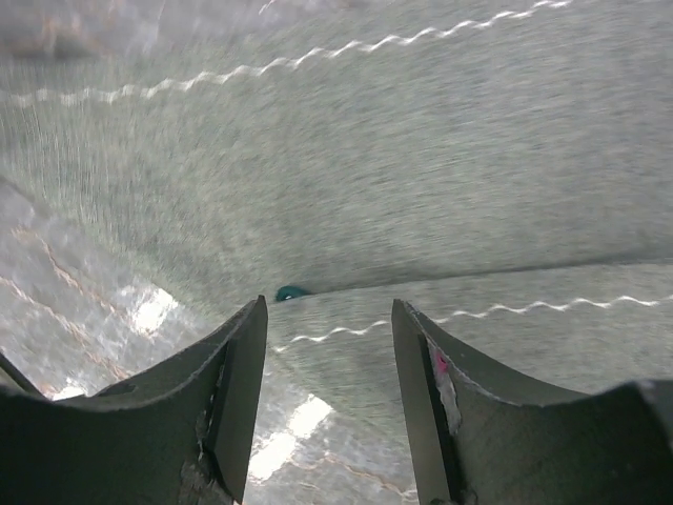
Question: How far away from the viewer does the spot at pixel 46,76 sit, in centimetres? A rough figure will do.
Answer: 25 centimetres.

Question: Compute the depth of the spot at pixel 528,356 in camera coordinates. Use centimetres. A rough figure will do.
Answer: 24 centimetres.

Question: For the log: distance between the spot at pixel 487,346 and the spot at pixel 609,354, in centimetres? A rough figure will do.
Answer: 7 centimetres.

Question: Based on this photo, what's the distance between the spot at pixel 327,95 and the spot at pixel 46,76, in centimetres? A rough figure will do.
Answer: 17 centimetres.

